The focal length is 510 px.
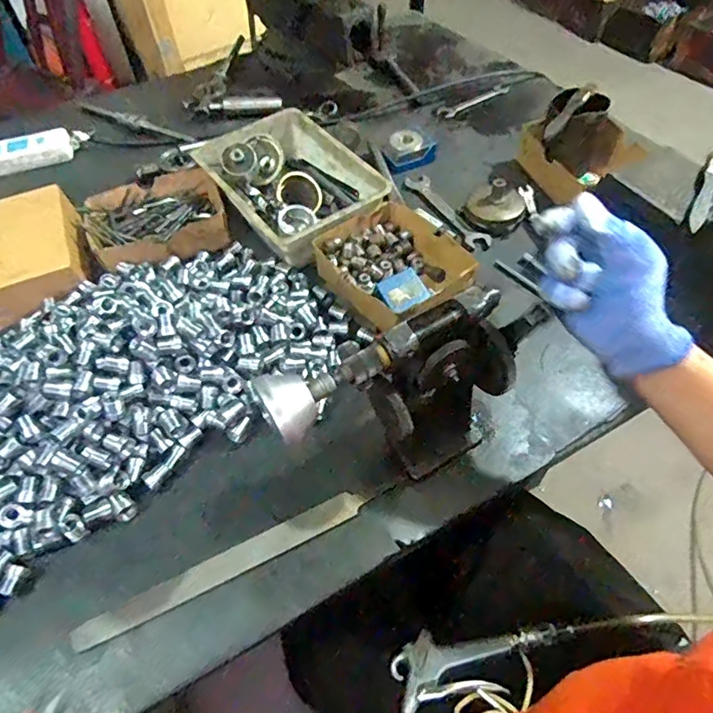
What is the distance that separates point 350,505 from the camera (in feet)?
1.54

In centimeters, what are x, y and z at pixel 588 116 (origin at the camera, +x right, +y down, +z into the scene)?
(30.8, -31.9, 67.8)

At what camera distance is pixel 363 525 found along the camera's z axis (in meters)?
0.46

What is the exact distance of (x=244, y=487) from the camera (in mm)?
494

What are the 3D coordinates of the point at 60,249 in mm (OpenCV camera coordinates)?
(-358, -130, 618)

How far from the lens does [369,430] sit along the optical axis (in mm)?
504

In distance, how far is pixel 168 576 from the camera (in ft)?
1.46

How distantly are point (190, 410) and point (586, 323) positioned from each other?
0.37m

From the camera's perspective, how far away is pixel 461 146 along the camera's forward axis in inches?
31.64

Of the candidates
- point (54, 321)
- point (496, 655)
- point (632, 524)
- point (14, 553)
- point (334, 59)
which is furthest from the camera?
point (632, 524)

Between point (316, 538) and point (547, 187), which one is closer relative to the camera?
point (316, 538)

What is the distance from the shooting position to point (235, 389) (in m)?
0.53

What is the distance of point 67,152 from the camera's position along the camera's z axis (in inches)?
32.34

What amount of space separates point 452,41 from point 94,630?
1.13m

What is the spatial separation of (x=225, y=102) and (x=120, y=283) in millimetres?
438

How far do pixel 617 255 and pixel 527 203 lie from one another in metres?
0.38

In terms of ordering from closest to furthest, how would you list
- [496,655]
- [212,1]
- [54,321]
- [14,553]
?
[14,553] → [496,655] → [54,321] → [212,1]

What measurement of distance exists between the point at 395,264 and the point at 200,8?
176.8 cm

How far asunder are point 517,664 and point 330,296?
1.401 ft

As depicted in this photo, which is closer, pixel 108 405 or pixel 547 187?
pixel 108 405

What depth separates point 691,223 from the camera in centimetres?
53.0

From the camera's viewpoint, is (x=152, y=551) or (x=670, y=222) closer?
(x=152, y=551)

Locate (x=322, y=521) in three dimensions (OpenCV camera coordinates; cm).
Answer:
(-3.1, 15.0, 46.4)
